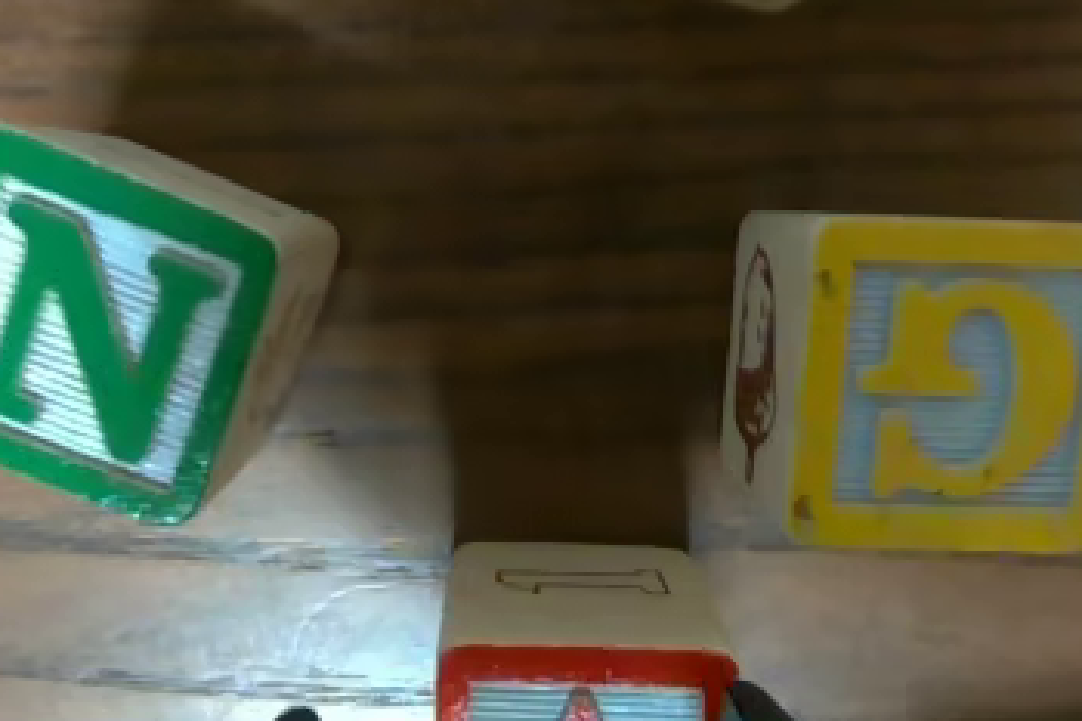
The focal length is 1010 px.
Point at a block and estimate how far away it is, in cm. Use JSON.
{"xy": [932, 332], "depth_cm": 8.9}
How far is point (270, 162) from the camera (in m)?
0.117
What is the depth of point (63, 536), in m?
0.126
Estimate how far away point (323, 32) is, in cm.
11.3
